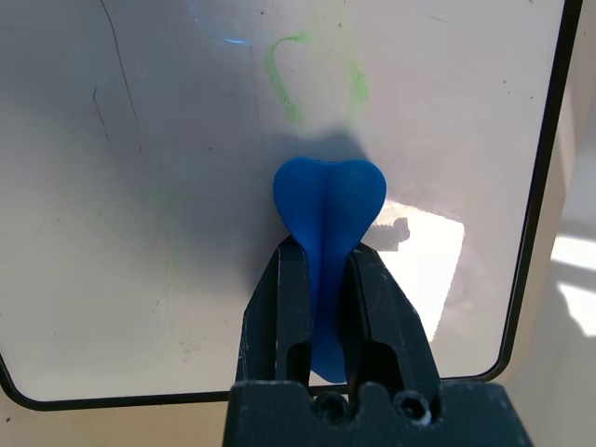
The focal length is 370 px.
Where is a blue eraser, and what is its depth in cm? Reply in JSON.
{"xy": [328, 202], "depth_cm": 10.7}
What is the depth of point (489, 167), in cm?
12.4
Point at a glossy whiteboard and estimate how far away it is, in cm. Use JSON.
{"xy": [154, 115], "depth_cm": 11.3}
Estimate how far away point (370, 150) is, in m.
0.120
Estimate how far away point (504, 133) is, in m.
0.120
